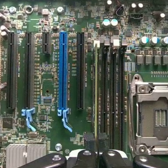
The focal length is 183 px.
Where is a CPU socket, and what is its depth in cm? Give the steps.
Pixel: (161, 115)
Endpoints: (161, 154), (162, 82)
Size in pixels = √((162 - 161)² + (154 - 82)²) = 72 px
Real size ≈ 8.5 cm
Distance = focal length · real size / size in pixels = 183 · 8.5 / 72 = 21.6 cm
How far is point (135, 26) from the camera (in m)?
0.23
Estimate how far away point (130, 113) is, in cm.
21.7
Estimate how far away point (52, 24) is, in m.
0.23
